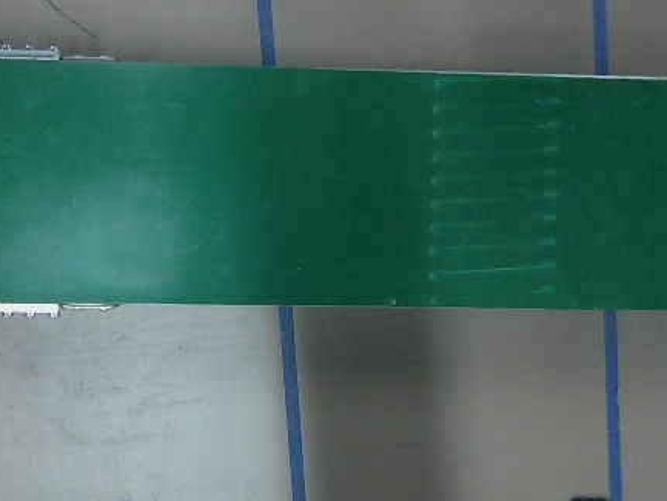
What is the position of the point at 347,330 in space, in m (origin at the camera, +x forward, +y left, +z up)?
(0.530, -0.010, -0.059)

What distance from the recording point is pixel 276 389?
1.730 ft

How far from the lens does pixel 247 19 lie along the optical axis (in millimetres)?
511

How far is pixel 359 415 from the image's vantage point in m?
0.534

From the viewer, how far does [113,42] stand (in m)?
0.503

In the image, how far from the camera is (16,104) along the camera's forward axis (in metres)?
0.432

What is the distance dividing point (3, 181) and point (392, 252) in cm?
24.8

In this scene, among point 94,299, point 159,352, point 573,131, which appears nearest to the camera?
point 94,299

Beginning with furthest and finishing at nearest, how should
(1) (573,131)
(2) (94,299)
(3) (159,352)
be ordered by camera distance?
1. (3) (159,352)
2. (1) (573,131)
3. (2) (94,299)

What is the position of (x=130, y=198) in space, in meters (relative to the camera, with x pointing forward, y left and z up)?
(0.442, 0.128, 0.033)

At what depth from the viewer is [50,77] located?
0.433 meters

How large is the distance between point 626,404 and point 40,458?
1.447ft

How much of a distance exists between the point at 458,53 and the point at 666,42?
0.510 feet

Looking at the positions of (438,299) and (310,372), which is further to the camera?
(310,372)

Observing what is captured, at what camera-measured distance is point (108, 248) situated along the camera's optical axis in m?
0.441

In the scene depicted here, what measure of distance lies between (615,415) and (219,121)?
369mm

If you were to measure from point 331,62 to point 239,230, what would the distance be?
0.503 feet

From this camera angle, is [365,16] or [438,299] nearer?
[438,299]

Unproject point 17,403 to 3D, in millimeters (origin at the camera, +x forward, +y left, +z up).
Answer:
(509, 231, -112)

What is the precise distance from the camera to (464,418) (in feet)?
1.780

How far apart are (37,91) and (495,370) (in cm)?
37.5

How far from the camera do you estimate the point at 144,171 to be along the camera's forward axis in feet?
1.451

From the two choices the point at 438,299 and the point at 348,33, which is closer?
the point at 438,299
